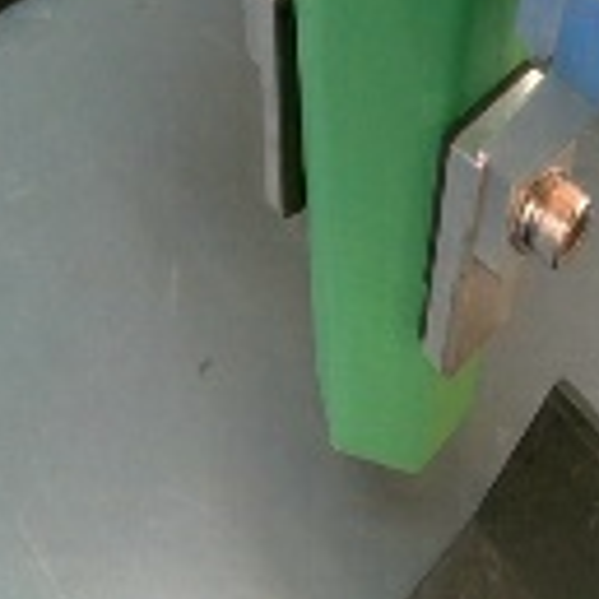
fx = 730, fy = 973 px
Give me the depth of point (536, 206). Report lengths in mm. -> 113
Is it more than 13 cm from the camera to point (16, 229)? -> Yes.
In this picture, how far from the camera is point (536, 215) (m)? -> 0.113
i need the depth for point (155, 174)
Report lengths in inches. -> 10.9
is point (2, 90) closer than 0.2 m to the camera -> No.
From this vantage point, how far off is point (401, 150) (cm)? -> 12.3
